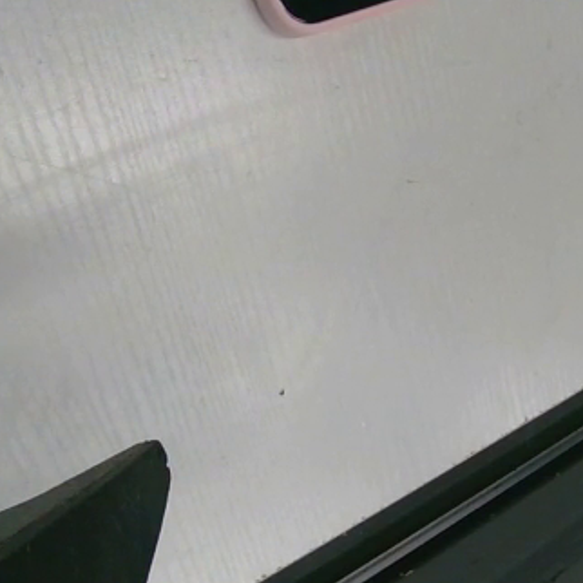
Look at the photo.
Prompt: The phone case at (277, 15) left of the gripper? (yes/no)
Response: Yes.

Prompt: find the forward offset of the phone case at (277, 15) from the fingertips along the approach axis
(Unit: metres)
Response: 0.152 m.

